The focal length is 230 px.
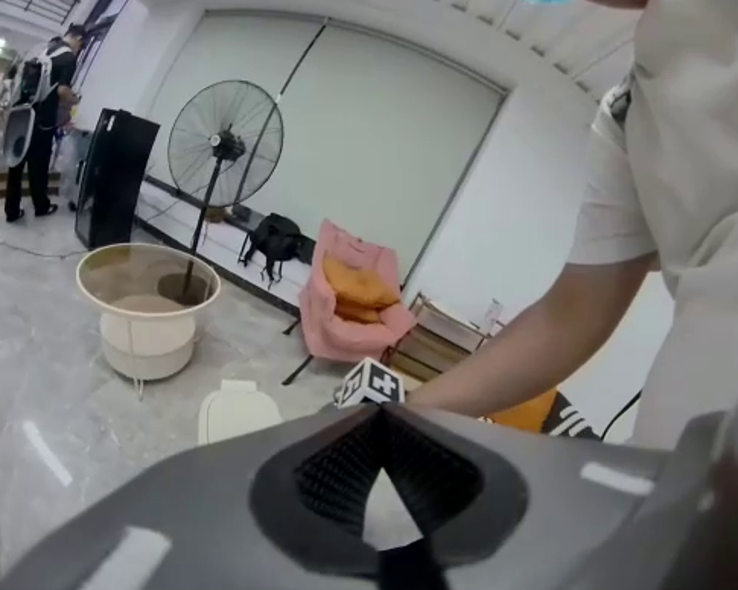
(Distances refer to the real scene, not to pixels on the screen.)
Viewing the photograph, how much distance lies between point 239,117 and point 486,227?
6.019 ft

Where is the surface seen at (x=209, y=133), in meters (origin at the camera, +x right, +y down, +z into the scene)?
(-0.967, -0.978, 1.053)

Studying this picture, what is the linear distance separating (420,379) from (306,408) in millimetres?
846

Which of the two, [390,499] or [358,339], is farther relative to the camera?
[358,339]

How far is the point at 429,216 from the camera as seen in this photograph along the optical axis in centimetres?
182.3

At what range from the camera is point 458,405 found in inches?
10.90

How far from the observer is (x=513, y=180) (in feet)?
4.865

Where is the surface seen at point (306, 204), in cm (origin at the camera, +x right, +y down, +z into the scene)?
(-53.7, -77.9, 186.6)

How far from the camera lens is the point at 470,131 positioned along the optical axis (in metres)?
1.606

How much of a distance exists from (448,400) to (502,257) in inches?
65.69

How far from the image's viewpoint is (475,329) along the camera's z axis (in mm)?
1549

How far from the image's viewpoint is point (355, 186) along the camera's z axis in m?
1.805

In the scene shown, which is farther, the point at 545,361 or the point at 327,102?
the point at 327,102

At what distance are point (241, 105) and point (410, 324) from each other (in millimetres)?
1683

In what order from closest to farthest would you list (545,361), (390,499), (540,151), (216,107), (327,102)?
(545,361) → (390,499) → (216,107) → (540,151) → (327,102)

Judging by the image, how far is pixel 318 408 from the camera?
117.8cm

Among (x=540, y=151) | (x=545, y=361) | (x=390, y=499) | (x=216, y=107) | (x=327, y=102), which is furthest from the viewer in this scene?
(x=327, y=102)

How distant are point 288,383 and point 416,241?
144.7 cm

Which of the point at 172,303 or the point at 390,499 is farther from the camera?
the point at 172,303

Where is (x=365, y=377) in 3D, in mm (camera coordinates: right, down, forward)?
(-4, 106, 283)

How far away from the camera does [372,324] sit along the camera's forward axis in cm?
140.1

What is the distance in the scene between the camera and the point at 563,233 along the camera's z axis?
1.504 m

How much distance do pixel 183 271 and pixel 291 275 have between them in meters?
0.892
